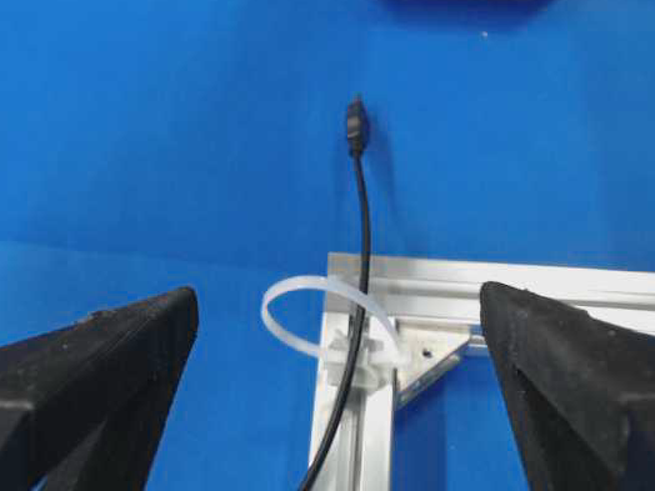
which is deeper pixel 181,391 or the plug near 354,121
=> Looks like the plug near 354,121.
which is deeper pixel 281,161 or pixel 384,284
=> Looks like pixel 281,161.
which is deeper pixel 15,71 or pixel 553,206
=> Looks like pixel 15,71.
